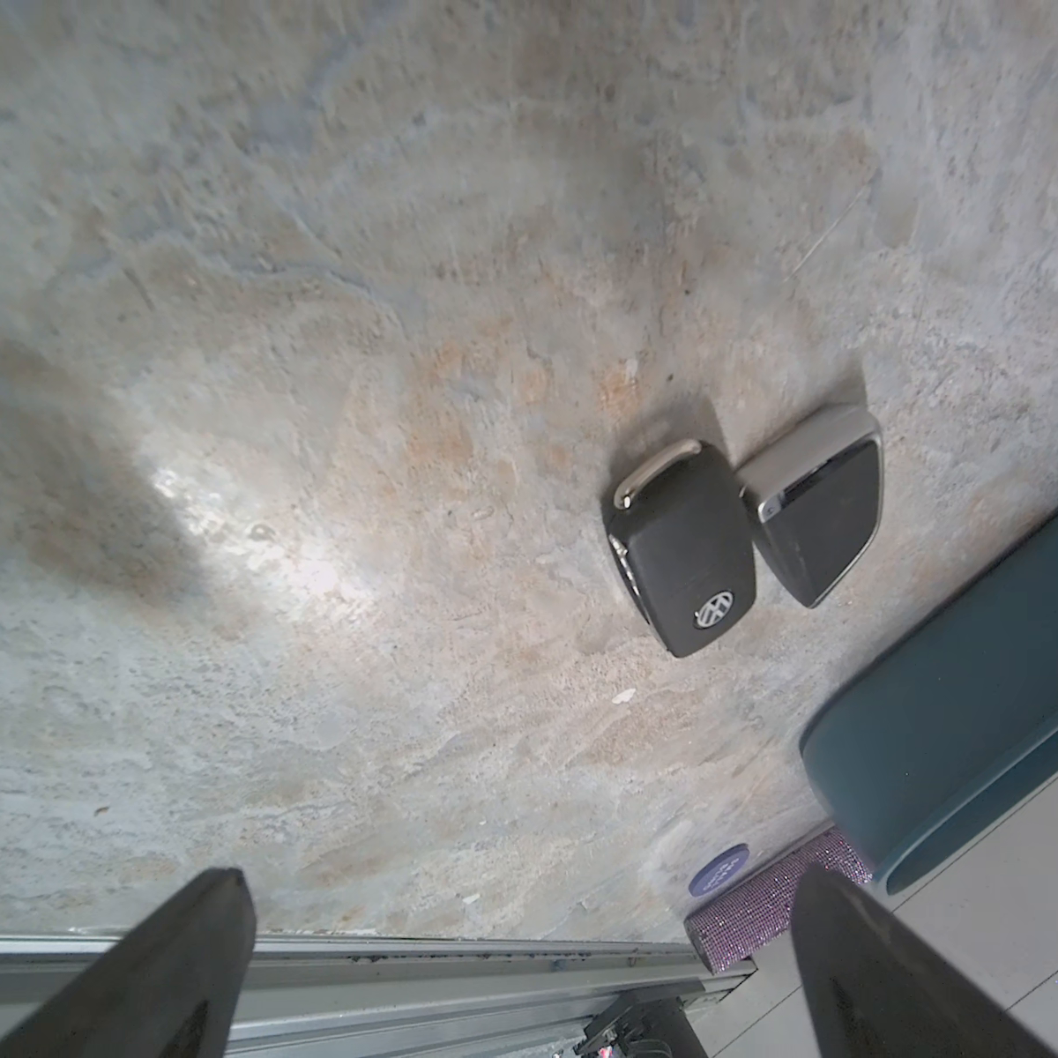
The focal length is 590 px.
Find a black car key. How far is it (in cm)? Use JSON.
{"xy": [681, 545], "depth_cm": 14.0}
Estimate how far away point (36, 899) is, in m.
0.133
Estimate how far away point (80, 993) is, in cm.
6.6
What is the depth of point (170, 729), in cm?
12.3
